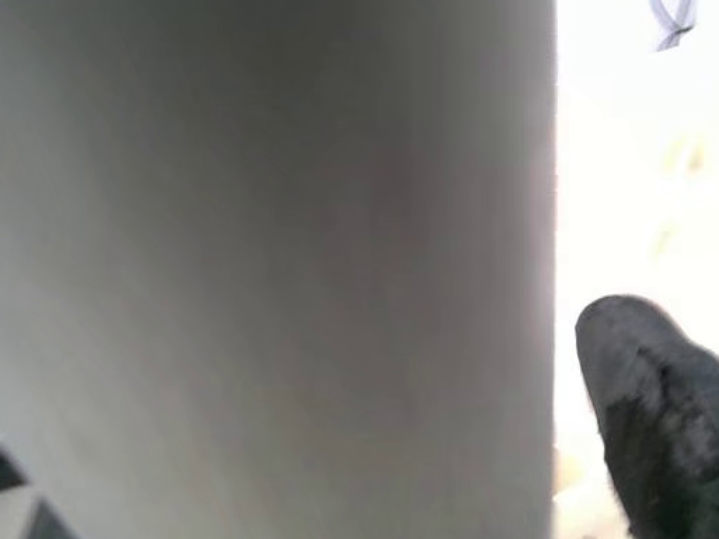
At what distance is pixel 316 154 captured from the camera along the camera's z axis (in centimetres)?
4.4

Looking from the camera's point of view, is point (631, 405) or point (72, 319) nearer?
point (72, 319)

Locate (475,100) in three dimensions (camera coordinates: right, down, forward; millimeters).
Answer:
(10, -14, 47)

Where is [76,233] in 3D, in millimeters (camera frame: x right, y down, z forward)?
(-22, -3, 45)

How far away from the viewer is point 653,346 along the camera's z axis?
0.069m

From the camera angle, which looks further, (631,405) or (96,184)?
(631,405)

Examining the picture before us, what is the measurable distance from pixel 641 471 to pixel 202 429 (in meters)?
0.052

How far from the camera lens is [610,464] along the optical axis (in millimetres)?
75

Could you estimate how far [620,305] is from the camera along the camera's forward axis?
0.273 feet

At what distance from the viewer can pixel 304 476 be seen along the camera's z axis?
0.058 m

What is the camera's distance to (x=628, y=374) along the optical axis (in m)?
0.071

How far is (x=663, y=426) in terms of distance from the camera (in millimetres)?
64

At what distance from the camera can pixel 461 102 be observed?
46mm

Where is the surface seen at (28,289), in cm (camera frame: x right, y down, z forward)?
(-2.7, 0.2, 4.7)

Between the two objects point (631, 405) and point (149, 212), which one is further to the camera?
point (631, 405)

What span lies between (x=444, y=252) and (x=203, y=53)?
0.025m

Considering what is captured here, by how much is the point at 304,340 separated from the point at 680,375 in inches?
1.68

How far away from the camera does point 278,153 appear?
4.4 centimetres
